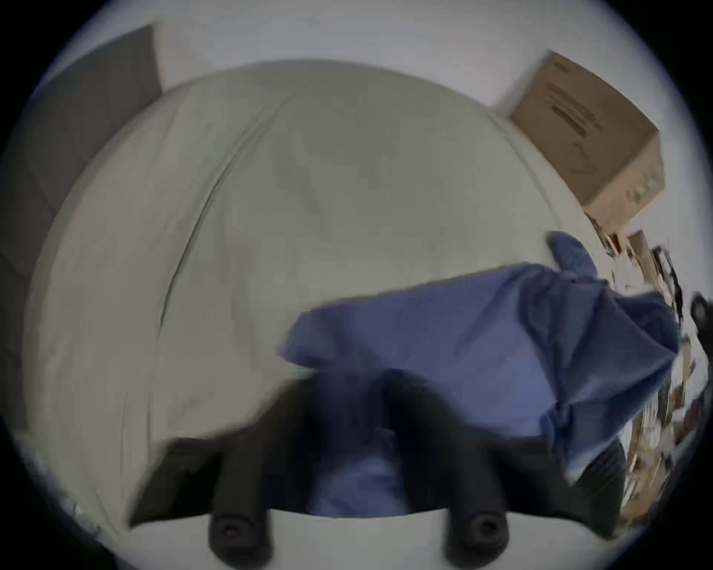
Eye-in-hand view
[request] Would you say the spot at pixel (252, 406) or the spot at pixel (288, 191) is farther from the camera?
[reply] the spot at pixel (288, 191)
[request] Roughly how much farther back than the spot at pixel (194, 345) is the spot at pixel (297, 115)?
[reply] 4.4 inches
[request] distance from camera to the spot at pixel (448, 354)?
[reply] 5.7 inches
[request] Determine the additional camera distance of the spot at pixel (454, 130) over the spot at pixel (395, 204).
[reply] 3.9 inches
